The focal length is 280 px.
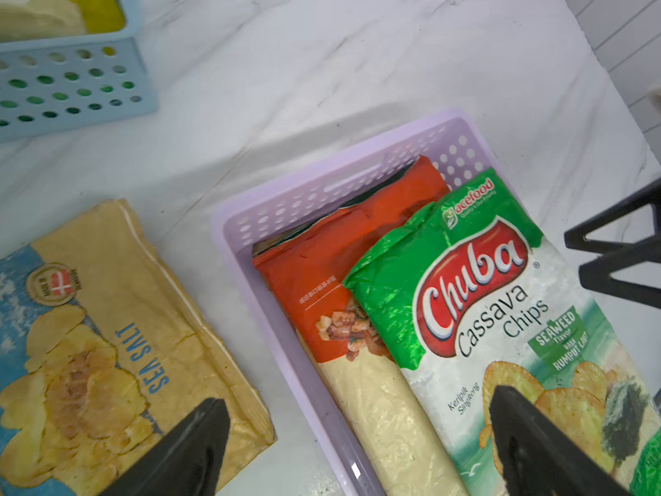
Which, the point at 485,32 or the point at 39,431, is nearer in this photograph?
the point at 39,431

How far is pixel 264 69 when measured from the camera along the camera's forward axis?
1.002 feet

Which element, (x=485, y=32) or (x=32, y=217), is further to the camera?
(x=485, y=32)

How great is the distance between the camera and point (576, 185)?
412mm

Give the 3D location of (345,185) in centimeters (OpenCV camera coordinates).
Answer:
(1.5, -5.1, 24.4)

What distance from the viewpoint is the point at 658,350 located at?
0.383 metres

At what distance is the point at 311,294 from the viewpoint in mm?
217

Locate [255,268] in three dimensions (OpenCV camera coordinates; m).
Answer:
(-0.061, 0.016, 0.235)

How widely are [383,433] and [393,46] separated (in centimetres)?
41.2

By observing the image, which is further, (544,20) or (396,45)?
(544,20)

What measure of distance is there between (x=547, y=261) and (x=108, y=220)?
35.8 cm

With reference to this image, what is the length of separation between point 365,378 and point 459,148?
22.2cm

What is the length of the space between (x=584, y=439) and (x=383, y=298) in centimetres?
19.0

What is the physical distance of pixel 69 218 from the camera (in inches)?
9.04

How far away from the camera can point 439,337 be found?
0.688ft

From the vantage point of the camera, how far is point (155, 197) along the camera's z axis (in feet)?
0.819

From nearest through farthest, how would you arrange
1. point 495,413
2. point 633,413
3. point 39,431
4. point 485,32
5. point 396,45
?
point 495,413
point 39,431
point 633,413
point 396,45
point 485,32

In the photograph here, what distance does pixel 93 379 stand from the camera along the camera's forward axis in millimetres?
197

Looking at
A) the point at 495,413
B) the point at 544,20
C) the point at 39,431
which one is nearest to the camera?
the point at 495,413

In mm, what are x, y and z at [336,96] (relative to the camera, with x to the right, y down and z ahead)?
(9, -163, 321)

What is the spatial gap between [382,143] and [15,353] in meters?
0.290

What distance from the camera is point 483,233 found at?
23.4 cm

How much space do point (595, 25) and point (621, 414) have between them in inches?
26.92
